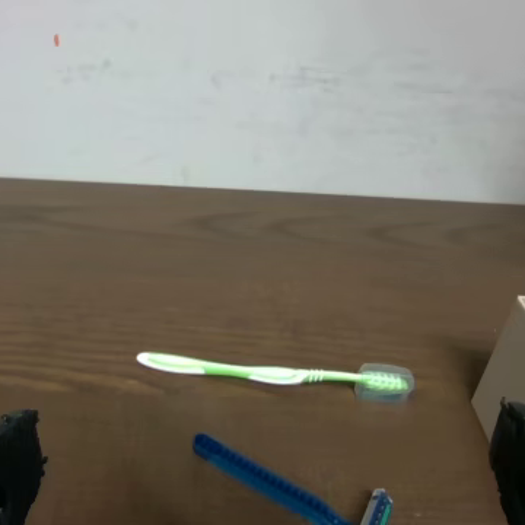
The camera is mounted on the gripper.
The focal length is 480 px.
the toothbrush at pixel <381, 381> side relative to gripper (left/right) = Right.
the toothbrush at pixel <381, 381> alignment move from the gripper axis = 3.3 inches right / 5.4 inches down.
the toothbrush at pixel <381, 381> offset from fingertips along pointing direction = 7.0 inches.
